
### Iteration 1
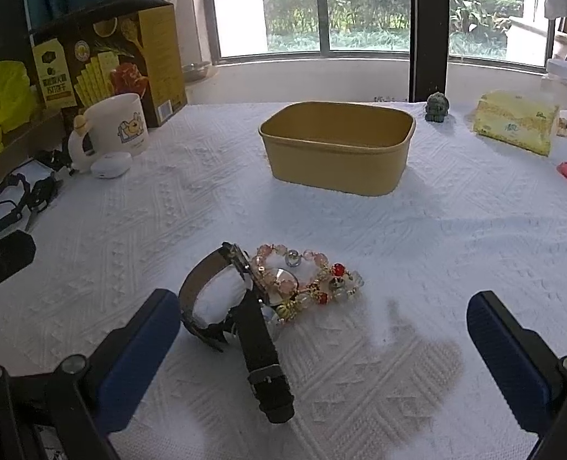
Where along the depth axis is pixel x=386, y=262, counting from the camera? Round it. In camera coordinates, pixel x=386, y=262 has a depth of 26 cm.

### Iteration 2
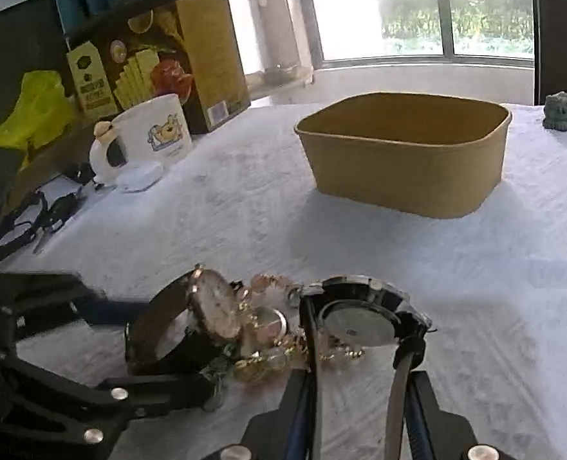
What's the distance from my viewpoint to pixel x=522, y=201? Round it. Pixel x=522, y=201 appears at a camera distance of 25 cm.
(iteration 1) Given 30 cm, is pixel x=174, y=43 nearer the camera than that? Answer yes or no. no

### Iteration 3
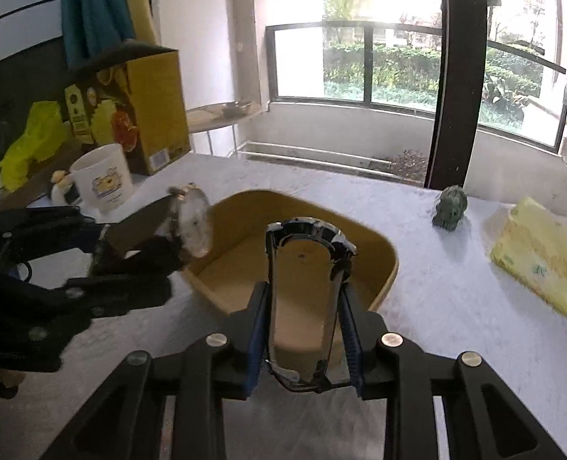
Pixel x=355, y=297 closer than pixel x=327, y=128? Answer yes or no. yes
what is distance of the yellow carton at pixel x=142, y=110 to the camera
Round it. The photo places the yellow carton at pixel x=142, y=110 at a depth of 38 cm.
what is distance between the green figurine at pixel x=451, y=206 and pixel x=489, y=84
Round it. The actual distance between the green figurine at pixel x=451, y=206 and pixel x=489, y=84 is close to 173 cm.
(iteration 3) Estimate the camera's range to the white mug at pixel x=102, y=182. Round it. The distance between the lens and the white mug at pixel x=102, y=182 is 33 cm.
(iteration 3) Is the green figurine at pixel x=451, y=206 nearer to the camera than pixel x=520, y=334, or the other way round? Comparing pixel x=520, y=334 with the green figurine at pixel x=451, y=206, the nearer to the camera is pixel x=520, y=334.

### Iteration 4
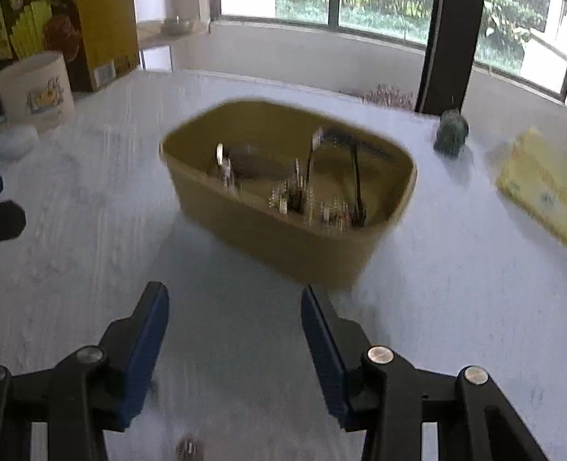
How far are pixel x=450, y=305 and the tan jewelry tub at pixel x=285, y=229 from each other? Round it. The real-world distance between pixel x=450, y=305 and the tan jewelry tub at pixel x=285, y=229 is approximately 12 cm.
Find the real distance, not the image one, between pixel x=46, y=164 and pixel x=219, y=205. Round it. The segment joining pixel x=46, y=164 and pixel x=219, y=205 has a length of 22 cm.
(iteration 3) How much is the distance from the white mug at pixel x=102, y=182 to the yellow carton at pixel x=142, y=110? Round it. Measured point to point, the white mug at pixel x=102, y=182 and the yellow carton at pixel x=142, y=110 are 14 cm apart.
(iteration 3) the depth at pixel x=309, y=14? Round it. The photo places pixel x=309, y=14 at a depth of 148 cm.
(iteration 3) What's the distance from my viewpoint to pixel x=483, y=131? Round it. In camera coordinates, pixel x=483, y=131 has a depth of 129 cm.
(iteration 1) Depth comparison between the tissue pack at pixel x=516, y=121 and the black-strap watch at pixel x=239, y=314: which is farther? Of the tissue pack at pixel x=516, y=121 and the black-strap watch at pixel x=239, y=314, the more distant from the viewpoint is the tissue pack.
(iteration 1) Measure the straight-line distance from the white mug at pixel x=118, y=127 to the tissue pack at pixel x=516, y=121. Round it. A straight line from the white mug at pixel x=118, y=127 to the tissue pack at pixel x=516, y=121 would be 56 cm long.
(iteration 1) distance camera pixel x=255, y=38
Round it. From where the picture was taken, pixel x=255, y=38 is about 198 cm away.
